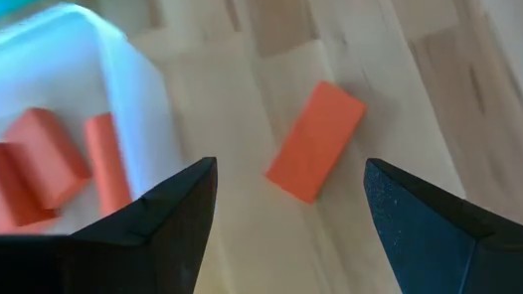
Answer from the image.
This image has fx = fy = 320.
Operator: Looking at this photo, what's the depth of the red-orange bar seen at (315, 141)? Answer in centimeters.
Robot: 17 centimeters.
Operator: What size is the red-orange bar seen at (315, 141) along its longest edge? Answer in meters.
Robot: 0.06 meters.
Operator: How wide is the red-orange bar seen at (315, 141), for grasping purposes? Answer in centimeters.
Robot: 3 centimeters.
